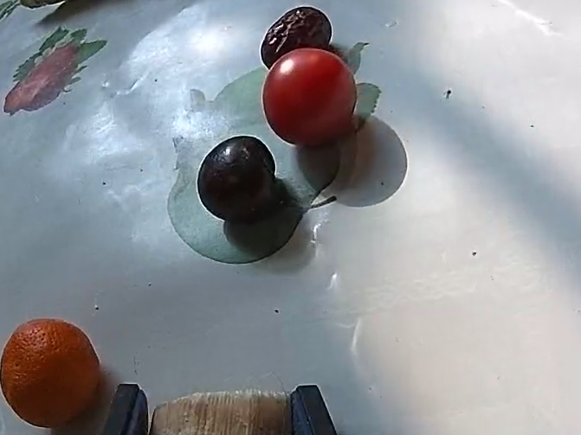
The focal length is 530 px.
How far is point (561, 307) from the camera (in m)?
0.107
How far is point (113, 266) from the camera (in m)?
0.180
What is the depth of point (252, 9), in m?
0.227
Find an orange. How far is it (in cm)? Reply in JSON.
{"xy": [48, 365], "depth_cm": 14.0}
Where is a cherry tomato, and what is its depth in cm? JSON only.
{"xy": [308, 87], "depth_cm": 15.0}
